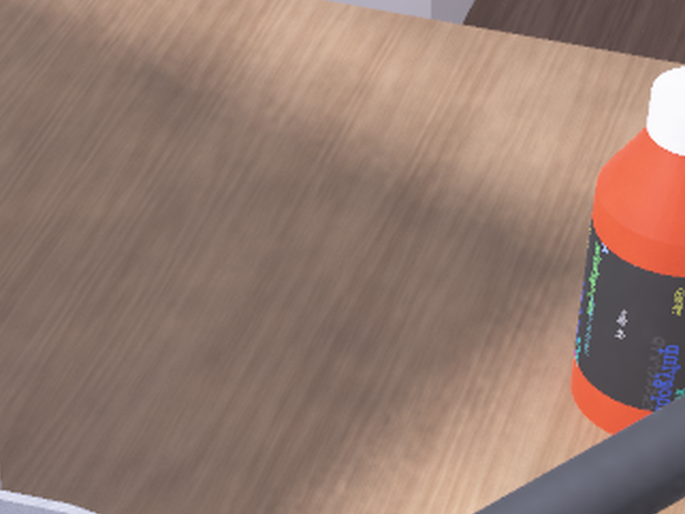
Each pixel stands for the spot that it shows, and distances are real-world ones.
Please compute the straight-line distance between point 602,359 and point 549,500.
19.7cm

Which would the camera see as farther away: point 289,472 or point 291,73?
point 291,73

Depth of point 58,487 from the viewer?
66.6cm

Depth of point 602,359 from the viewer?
67.8cm

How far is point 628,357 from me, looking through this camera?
66.9cm

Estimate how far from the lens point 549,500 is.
48.6cm

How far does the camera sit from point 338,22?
89.2cm

